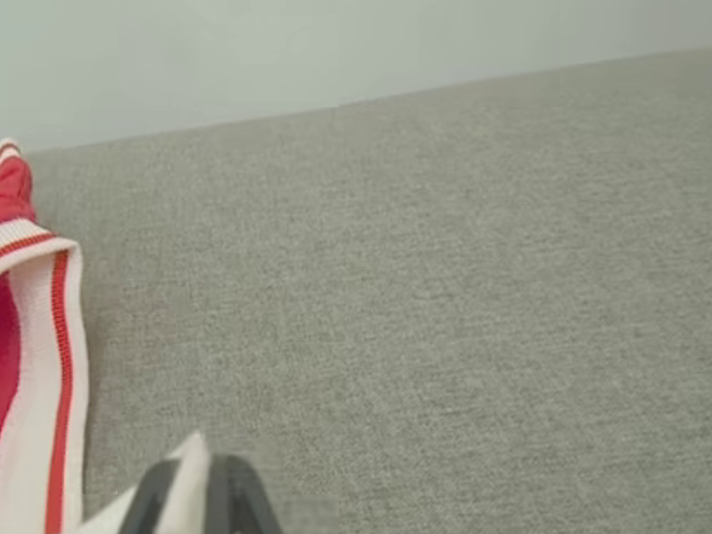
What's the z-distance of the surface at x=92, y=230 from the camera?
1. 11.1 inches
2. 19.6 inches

1

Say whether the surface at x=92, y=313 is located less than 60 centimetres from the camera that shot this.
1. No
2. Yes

2

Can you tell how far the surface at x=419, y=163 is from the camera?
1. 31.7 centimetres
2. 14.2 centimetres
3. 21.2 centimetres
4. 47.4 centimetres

1

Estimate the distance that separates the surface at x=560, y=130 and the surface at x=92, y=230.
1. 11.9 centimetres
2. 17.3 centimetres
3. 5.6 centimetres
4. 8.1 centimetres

2

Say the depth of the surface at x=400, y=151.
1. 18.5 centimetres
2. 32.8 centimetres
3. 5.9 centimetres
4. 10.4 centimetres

2

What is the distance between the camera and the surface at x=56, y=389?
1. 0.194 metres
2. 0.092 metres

1

